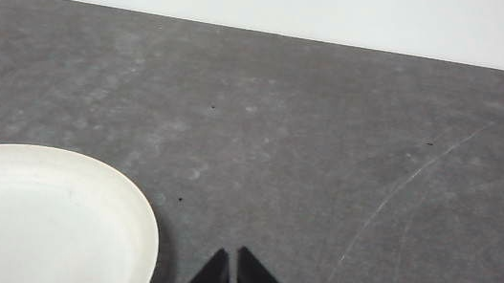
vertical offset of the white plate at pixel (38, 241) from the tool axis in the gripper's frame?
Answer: down: 7.5 centimetres
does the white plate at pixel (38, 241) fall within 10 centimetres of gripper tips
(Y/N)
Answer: N
